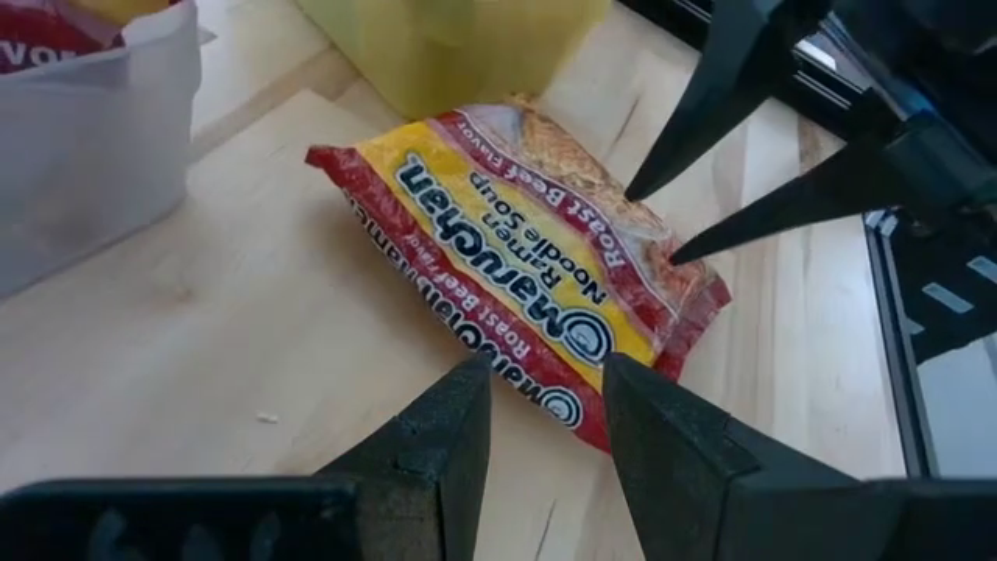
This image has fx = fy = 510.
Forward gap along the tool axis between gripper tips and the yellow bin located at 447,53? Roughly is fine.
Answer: 124 millimetres
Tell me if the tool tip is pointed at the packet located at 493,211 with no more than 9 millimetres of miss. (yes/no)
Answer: No
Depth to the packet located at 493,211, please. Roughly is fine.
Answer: 185 millimetres
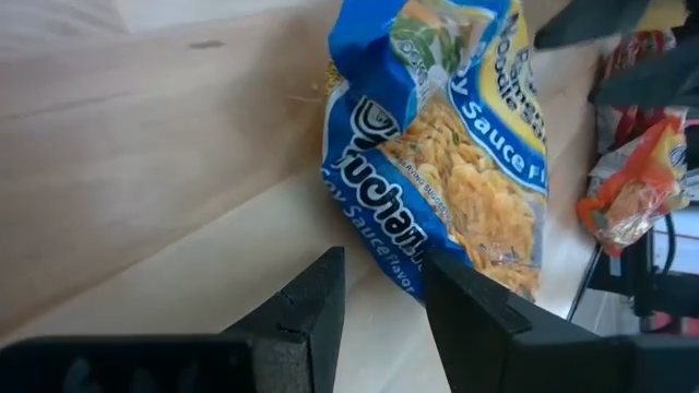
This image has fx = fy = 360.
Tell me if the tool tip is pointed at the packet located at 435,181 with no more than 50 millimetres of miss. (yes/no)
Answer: Yes
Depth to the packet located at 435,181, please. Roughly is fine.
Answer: 104 millimetres
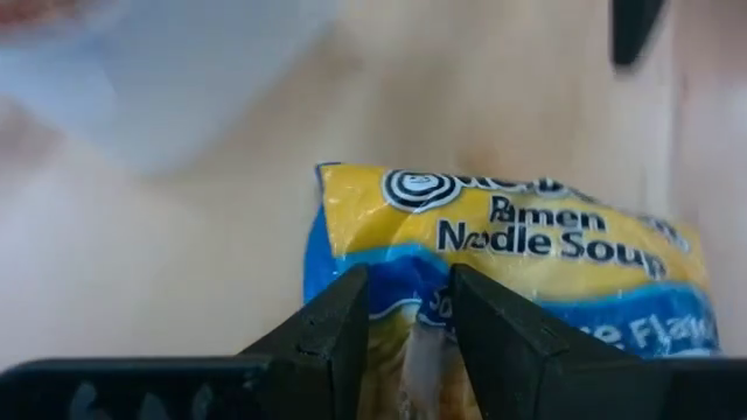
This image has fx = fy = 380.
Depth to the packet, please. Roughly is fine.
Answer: 98 millimetres
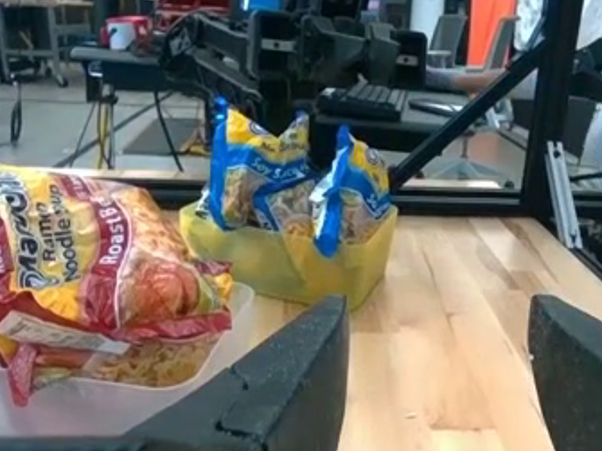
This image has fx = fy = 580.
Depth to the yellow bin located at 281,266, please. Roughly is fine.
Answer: 521 millimetres
